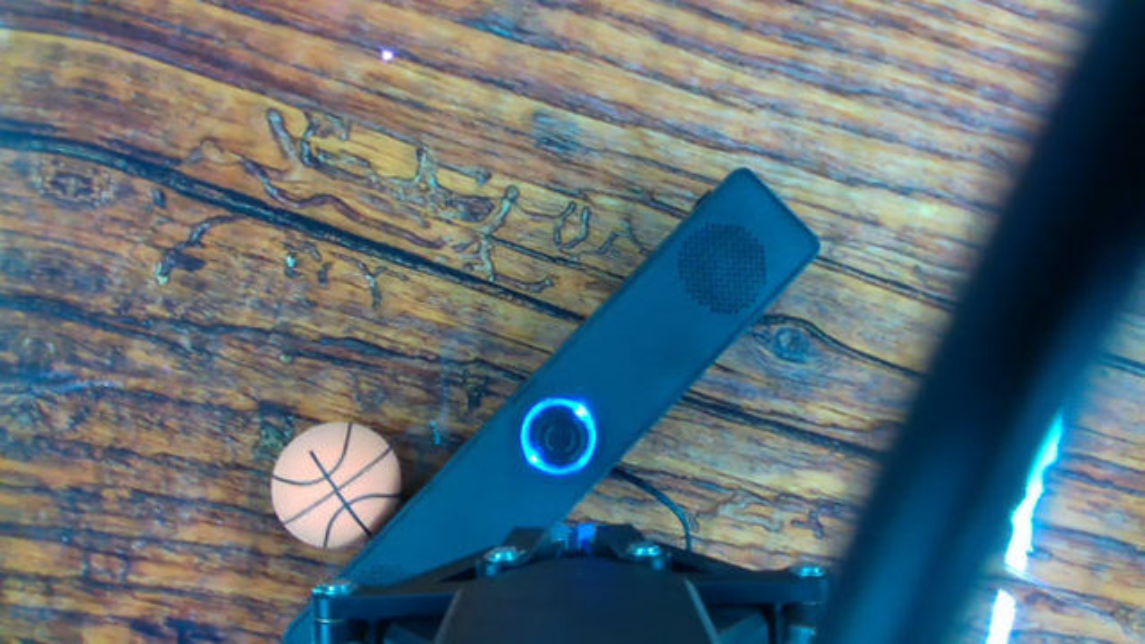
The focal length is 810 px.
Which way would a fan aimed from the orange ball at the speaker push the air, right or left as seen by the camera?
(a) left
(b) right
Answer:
(b) right
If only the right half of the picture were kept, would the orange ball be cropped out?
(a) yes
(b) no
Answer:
(a) yes
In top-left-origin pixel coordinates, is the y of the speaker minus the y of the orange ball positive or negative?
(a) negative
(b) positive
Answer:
(a) negative
